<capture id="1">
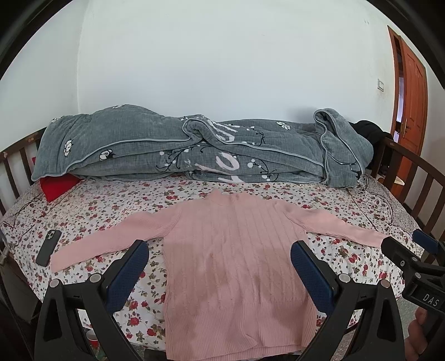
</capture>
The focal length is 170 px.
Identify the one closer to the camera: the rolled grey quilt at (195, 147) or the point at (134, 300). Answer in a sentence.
Of the rolled grey quilt at (195, 147) and the point at (134, 300), the shallower in depth is the point at (134, 300).
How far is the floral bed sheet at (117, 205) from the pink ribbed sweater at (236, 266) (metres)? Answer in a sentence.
The Euclidean distance from the floral bed sheet at (117, 205) to the pink ribbed sweater at (236, 266) measures 0.460 m.
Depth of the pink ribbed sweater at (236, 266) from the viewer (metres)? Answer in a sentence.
Looking through the camera, the pink ribbed sweater at (236, 266) is about 0.366 m away.
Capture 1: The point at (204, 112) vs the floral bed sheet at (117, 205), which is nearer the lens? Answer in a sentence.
In the comparison between the point at (204, 112) and the floral bed sheet at (117, 205), the closer to the camera is the floral bed sheet at (117, 205).
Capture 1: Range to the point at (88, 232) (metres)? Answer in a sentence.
The point at (88, 232) lies at roughly 0.406 m from the camera.
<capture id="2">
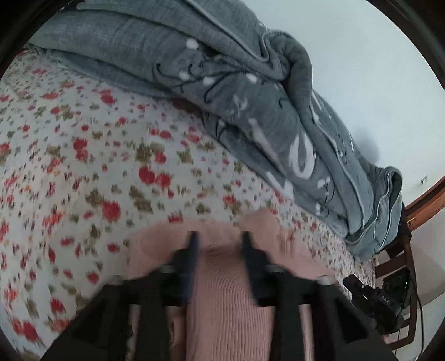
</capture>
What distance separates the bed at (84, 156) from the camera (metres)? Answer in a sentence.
The bed at (84, 156) is at a depth of 0.135 m.
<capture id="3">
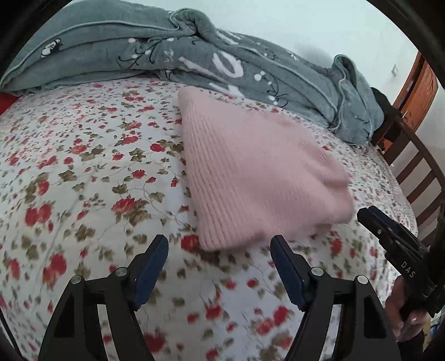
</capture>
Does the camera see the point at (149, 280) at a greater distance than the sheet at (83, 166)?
no
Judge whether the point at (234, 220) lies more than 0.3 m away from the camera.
no
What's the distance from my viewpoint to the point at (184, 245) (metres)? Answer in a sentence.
By my estimate, the point at (184, 245) is 0.134 m from the camera.
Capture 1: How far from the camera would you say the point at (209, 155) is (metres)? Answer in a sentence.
Looking through the camera, the point at (209, 155) is about 0.686 m away.
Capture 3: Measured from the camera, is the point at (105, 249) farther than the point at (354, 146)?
no
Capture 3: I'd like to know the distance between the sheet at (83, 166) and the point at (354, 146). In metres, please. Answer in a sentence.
The point at (354, 146) lies at a distance from the sheet at (83, 166) of about 0.873 m.
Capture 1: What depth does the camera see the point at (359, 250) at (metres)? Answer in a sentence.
From where the picture was taken, the point at (359, 250) is about 0.359 m away.
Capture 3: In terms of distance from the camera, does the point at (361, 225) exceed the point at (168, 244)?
yes
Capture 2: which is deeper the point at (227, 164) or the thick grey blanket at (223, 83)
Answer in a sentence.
Of the pair the point at (227, 164) and the thick grey blanket at (223, 83), the one farther out is the point at (227, 164).
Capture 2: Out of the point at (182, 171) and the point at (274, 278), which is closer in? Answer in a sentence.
In the depth comparison of the point at (182, 171) and the point at (274, 278), the closer one is the point at (274, 278).
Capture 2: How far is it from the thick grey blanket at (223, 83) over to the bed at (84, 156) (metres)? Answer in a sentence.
Measured in 3D, the distance from the thick grey blanket at (223, 83) to the bed at (84, 156) is 0.196 m.
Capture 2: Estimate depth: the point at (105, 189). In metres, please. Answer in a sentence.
From the lens, the point at (105, 189) is about 0.140 m away.
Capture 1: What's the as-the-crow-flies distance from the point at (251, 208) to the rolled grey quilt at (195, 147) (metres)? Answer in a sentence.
A straight line from the point at (251, 208) to the rolled grey quilt at (195, 147) would be 0.345 m long.
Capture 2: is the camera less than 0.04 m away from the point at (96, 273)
no
